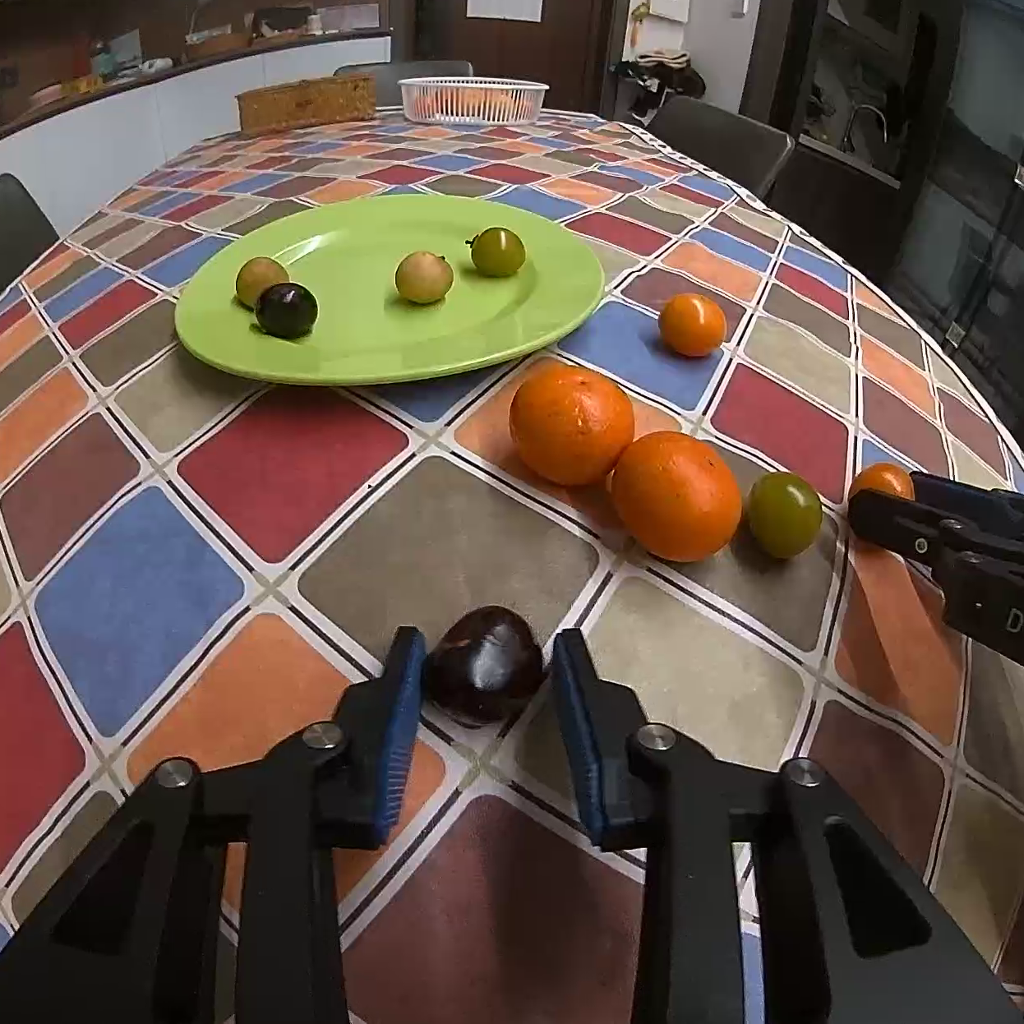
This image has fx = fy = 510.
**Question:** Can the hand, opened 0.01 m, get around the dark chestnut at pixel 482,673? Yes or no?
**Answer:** No.

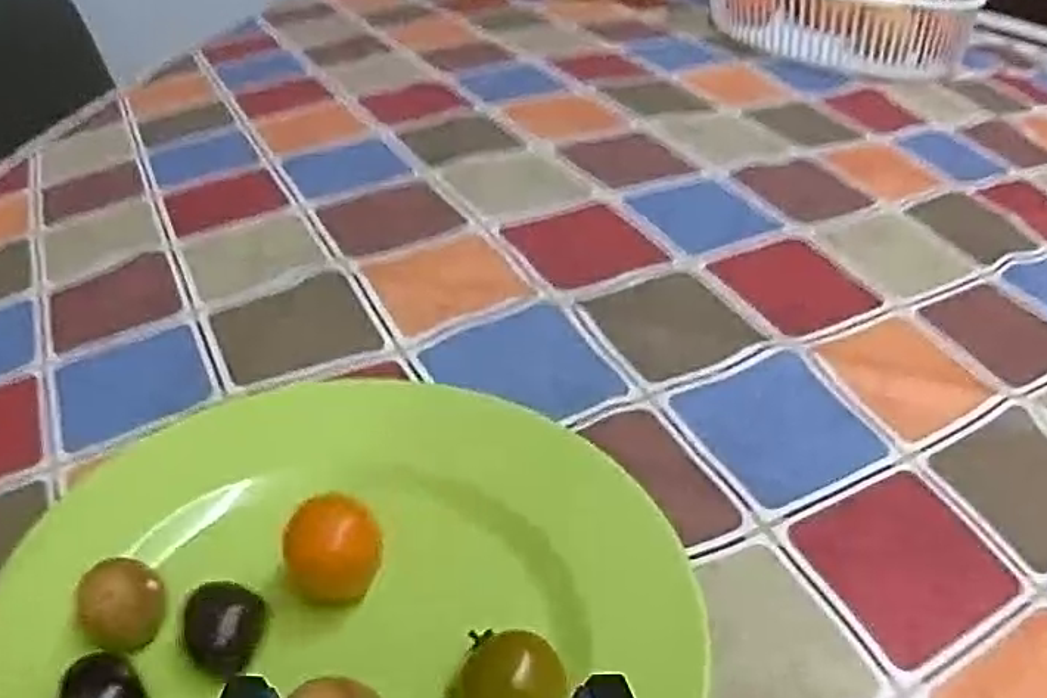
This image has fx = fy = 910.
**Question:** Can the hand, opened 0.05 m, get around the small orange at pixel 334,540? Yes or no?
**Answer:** Yes.

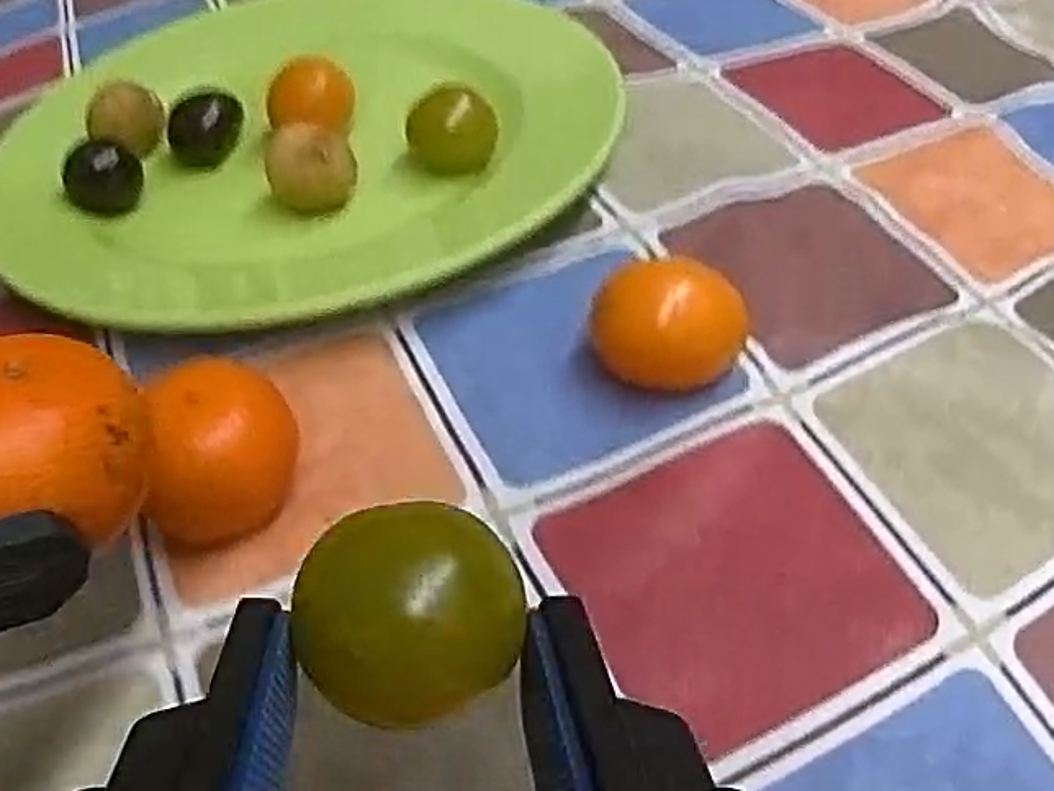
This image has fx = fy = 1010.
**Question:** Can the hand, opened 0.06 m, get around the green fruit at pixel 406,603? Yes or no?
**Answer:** Yes.

